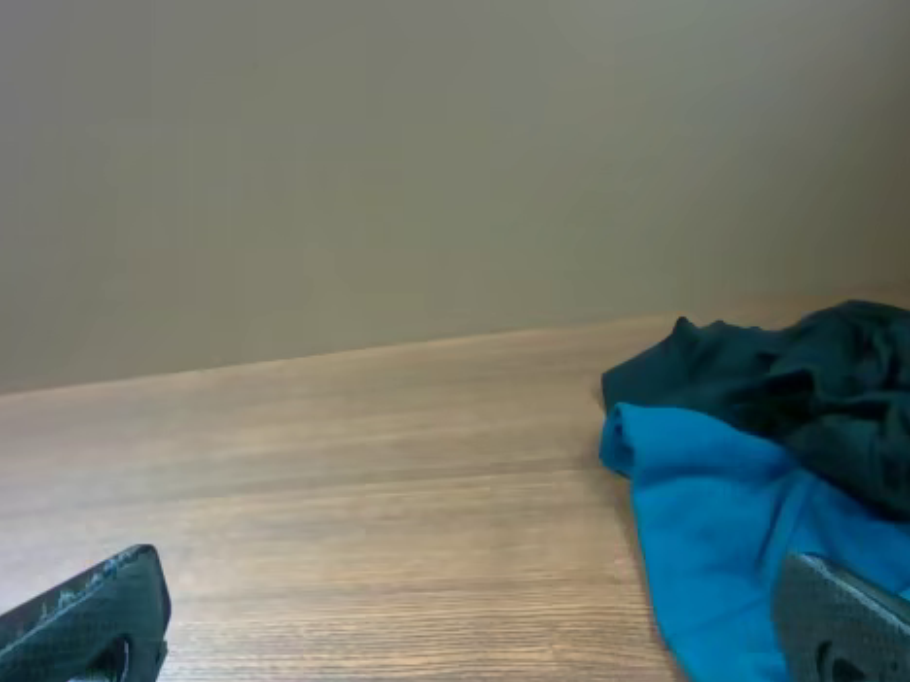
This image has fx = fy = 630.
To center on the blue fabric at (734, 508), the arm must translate right.
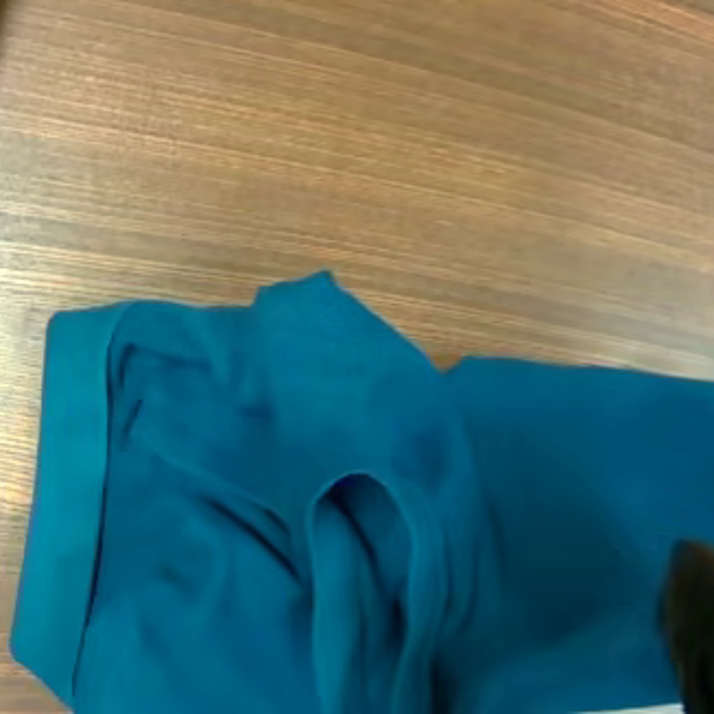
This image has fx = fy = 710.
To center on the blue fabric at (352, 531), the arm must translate right.
